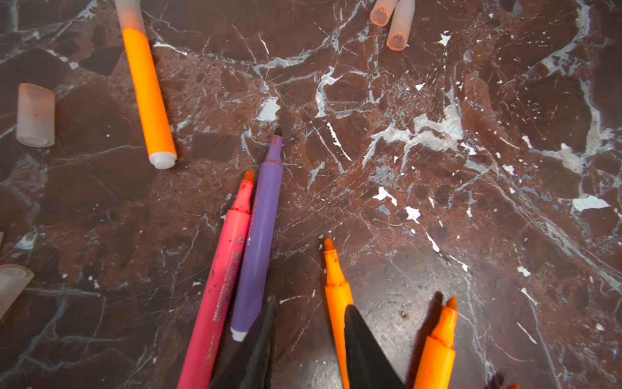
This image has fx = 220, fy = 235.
Query: Would a line sliding down from the top of the photo reach the orange marker pen @ <158, 138> before the pink pen @ <206, 346>?
Result: yes
Query: If the gripper swept sideways toward the orange marker pen @ <158, 138>, which of its sides, right or left, would the gripper reach first, as seen from the camera?
Result: right
Query: If this photo were turned upside down, which would then appear higher in it: the pink pen @ <206, 346> or the orange marker pen @ <158, 138>?
Result: the pink pen
Query: If someone looks at this photo as it is, which side, right or left, should they search for the orange marker pen @ <158, 138>?
Result: left
Query: Would the pink pen @ <206, 346> be left of centre in a horizontally flipped copy of this image?
Result: no
